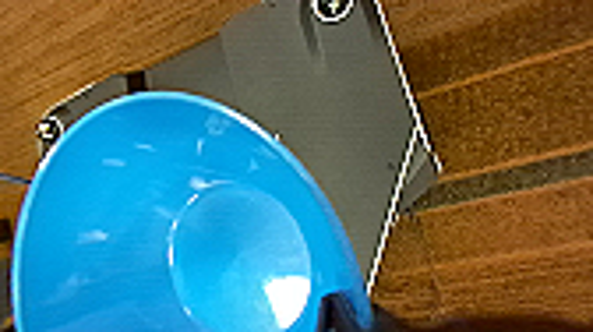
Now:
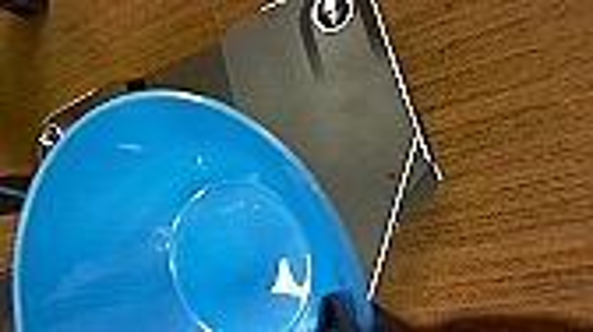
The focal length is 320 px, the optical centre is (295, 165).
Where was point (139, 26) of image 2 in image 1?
out of view
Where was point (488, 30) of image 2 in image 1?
out of view
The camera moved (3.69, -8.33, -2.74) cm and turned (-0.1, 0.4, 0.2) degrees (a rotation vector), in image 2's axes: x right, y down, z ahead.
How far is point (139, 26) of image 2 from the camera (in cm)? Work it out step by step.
In image 1: out of view, so can't triangulate
Depth by eye ≈ 78.4 cm
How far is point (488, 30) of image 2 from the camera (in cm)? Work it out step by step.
In image 1: out of view, so can't triangulate
Depth by eye ≈ 54.3 cm
